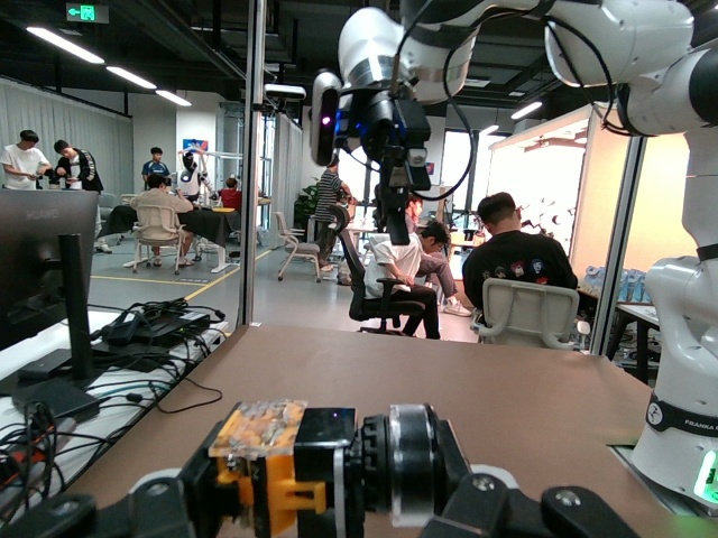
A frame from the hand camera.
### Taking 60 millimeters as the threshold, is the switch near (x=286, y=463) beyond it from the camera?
yes

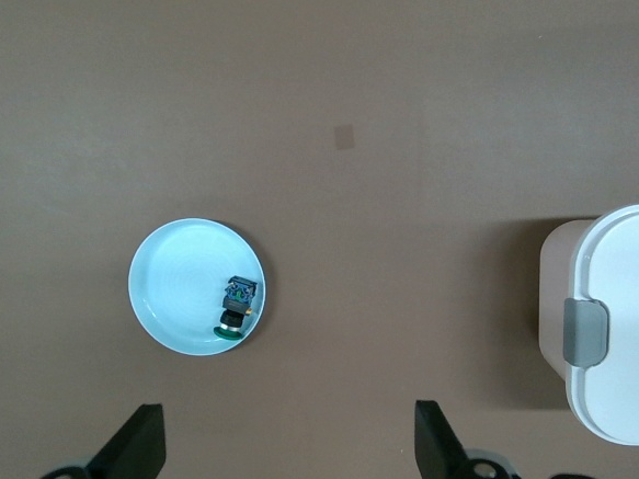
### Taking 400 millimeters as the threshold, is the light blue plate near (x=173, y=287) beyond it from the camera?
yes

